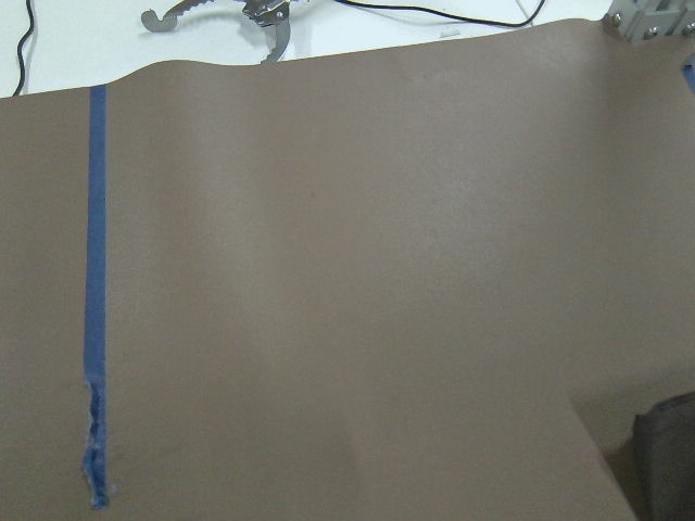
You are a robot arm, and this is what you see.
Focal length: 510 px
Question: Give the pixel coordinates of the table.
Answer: (380, 271)

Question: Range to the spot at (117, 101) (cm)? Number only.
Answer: 32.5

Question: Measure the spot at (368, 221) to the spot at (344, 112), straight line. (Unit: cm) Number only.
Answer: 8.6

